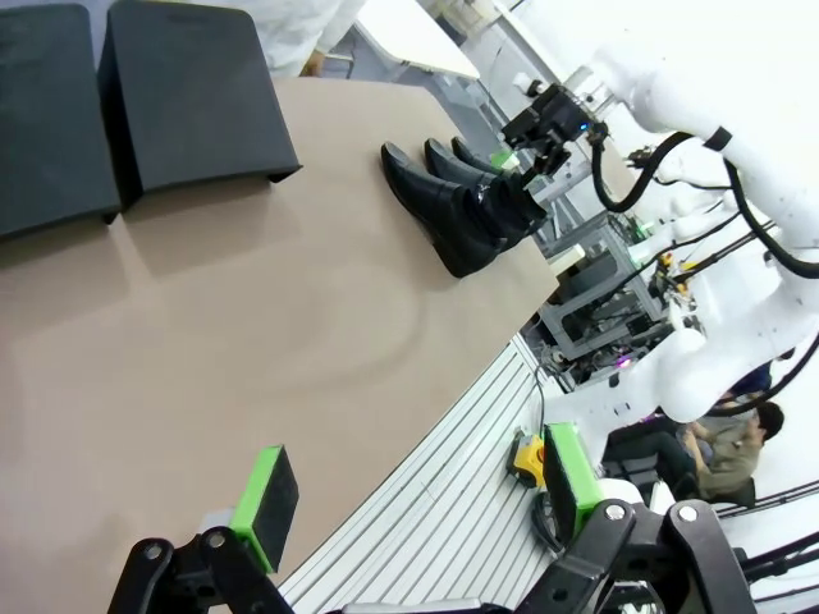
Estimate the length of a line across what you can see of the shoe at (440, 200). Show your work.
Real size ≈ 9.4 cm
Endpoints: (416, 218), (461, 186)
Apparent size = sqrt((461 - 416)^2 + (218 - 186)^2) = 55 px
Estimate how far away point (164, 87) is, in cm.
40.1
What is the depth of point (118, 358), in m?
0.358
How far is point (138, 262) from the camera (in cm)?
40.8
